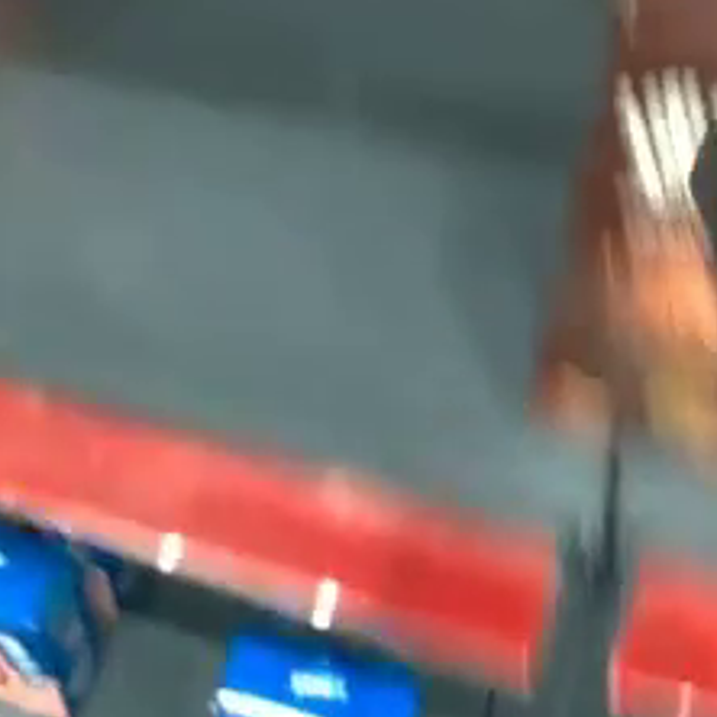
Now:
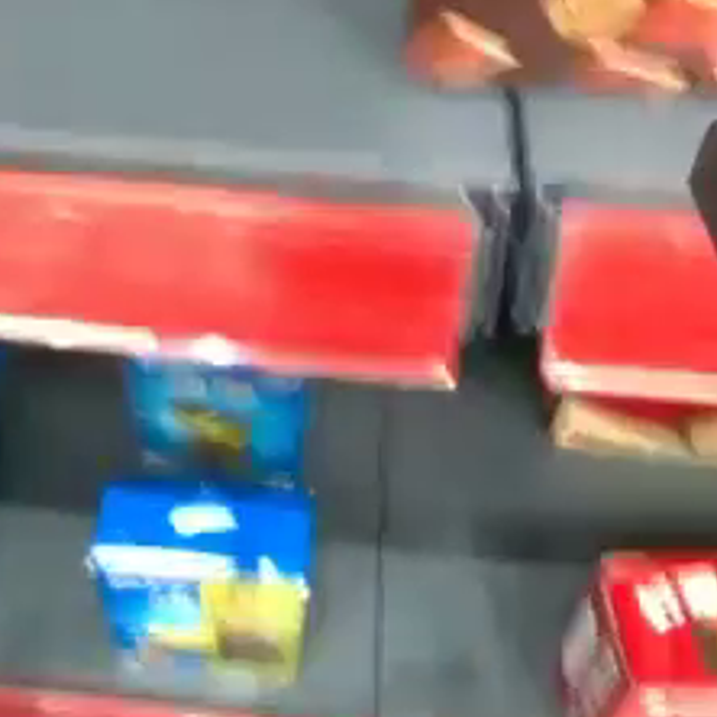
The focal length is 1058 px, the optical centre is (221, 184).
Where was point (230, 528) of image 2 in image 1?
[342, 697]
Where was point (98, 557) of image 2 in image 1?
[221, 700]
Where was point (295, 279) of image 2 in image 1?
[414, 562]
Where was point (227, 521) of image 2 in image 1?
[340, 691]
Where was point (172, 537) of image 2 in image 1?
[289, 695]
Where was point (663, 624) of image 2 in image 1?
out of view
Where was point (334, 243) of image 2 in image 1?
[448, 544]
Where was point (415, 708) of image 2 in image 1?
out of view
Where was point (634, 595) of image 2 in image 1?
out of view
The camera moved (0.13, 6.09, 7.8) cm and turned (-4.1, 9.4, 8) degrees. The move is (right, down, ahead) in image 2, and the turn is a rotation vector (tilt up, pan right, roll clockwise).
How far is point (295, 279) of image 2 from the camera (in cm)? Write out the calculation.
In image 1: (414, 562)
Lens distortion: small
Without the rotation = (414, 562) rotated by (4.1, -9.4, -8) degrees = (280, 455)
Parallax in y = 455 - 279 = 176 px
Pixels from centre = 455 - 184 = 271 px
Depth = (focal length * move down - pixels from centre * move ahead) / parallax = (1058 * 6.09 - 271 * 7.8) / 176 = (6443.22 - 2113.8) / 176 = 4329.42 / 176 = 24.6 cm
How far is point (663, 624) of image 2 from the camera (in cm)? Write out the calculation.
In image 1: out of view, so can't triangulate
Depth ~ 44.9 cm
